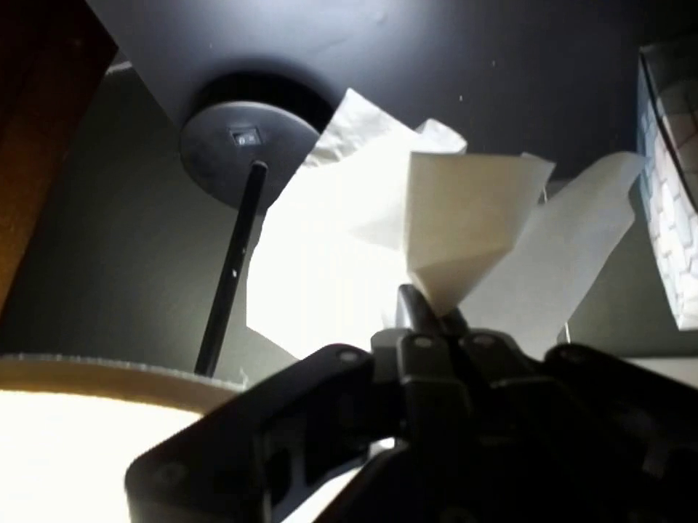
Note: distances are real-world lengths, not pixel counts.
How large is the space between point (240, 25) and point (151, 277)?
1.534ft

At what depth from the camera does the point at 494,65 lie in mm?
335

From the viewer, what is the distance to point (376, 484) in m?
0.086

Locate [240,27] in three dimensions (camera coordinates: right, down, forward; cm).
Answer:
(-6.7, -14.5, 32.7)

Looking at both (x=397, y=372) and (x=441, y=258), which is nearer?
(x=397, y=372)

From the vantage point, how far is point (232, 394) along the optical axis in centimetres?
19.0

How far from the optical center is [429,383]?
104 millimetres

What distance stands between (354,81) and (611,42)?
0.500 feet

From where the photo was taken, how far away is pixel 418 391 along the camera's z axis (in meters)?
0.101

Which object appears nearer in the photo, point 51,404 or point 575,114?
point 51,404

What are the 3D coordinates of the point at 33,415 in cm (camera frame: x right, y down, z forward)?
(-10.8, 5.3, 17.8)

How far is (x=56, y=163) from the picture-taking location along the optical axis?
446 mm

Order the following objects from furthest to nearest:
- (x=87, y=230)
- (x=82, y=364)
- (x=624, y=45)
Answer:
(x=87, y=230)
(x=624, y=45)
(x=82, y=364)

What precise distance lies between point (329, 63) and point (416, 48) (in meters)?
0.056

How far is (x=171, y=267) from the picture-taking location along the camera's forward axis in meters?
0.712

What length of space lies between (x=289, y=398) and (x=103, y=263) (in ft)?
2.401

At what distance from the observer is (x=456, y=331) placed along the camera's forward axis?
0.140 m

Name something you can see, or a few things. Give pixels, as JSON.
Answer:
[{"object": "tissue", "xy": [326, 269]}]
